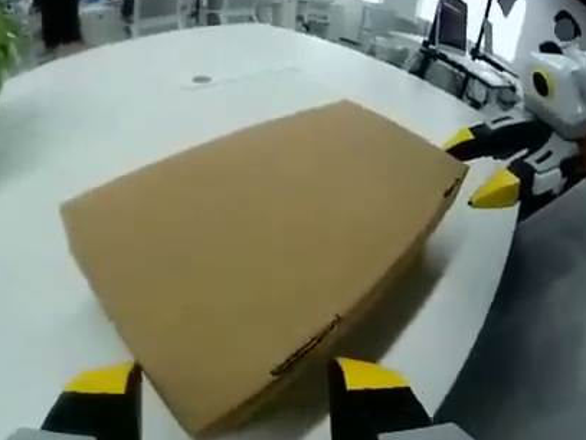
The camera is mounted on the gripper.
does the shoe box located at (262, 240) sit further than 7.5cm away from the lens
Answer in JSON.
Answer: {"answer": true}
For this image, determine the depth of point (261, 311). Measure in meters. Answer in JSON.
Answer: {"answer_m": 0.120}
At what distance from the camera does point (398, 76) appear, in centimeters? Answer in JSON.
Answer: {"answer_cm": 81.5}
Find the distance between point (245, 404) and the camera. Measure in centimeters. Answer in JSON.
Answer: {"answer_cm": 9.7}
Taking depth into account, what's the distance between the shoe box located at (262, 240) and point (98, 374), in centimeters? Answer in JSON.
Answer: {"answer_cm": 9.5}
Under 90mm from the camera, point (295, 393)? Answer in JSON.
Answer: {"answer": false}
